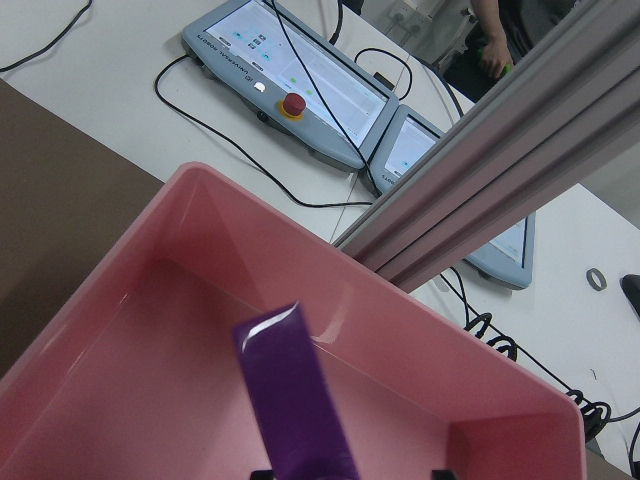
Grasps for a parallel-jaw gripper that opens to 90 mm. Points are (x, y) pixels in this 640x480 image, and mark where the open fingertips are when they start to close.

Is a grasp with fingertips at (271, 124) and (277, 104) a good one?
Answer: No

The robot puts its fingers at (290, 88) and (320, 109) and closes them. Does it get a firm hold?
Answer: No

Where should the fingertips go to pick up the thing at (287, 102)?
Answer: [[275, 98], [306, 119]]

